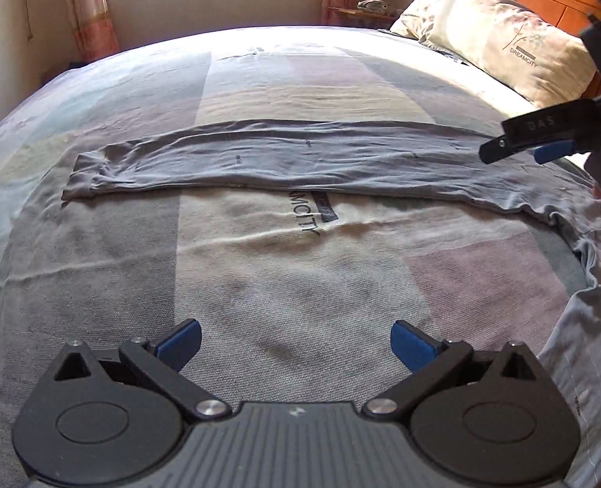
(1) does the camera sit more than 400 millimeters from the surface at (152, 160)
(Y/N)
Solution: N.
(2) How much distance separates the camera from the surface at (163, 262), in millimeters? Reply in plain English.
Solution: Somewhere near 200 millimeters.
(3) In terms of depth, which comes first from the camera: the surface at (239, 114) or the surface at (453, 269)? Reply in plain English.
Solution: Looks like the surface at (453, 269).
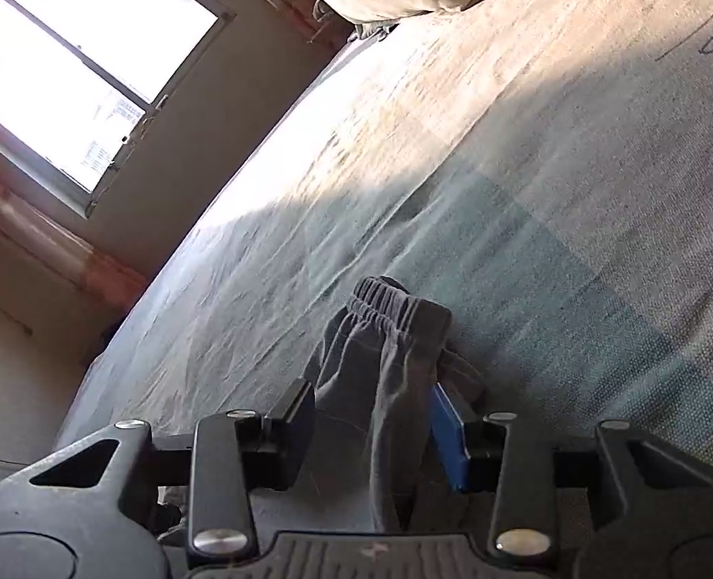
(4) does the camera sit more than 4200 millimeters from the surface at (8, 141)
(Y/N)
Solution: N.
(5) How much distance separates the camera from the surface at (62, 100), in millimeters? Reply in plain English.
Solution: Somewhere near 2424 millimeters.
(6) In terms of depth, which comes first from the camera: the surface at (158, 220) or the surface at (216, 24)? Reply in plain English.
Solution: Looks like the surface at (216, 24).
